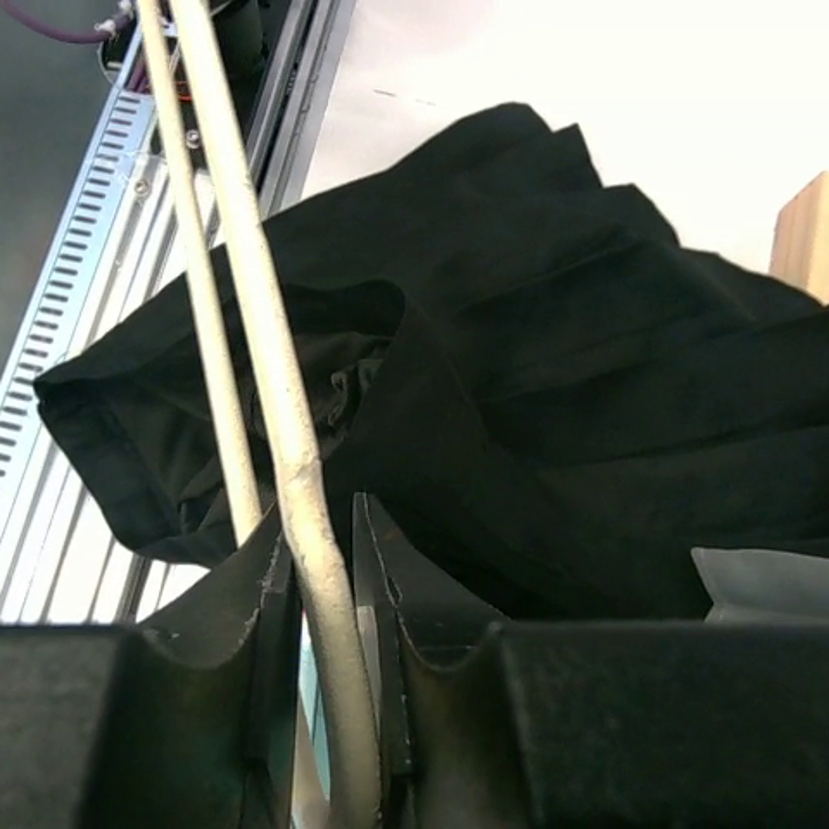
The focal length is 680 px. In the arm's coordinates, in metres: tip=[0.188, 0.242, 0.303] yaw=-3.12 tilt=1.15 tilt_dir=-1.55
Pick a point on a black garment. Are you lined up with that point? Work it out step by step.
Black garment: pixel (574, 398)
Where the gripper would land if lowered vertically: (328, 509)
Offset right in the image ≈ 0.125 m
Offset up in the image ≈ 0.086 m
Image right, in the arm's axes = (cos(yaw), sin(yaw)) = (cos(-3.12), sin(-3.12)) = (-1.000, -0.022)
Image up, in the arm's axes = (-sin(yaw), cos(yaw)) = (0.022, -1.000)
Move = offset right × image right + offset up × image up = 0.125 × (-1.000, -0.022) + 0.086 × (0.022, -1.000) = (-0.123, -0.089) m
New position = tip + move = (0.188, 0.242) + (-0.123, -0.089) = (0.065, 0.153) m
Length of the move = √((-0.123)² + (-0.089)²) = 0.152 m
Lined up (within 0.02 m)? 0.152 ≥ 0.02, so no
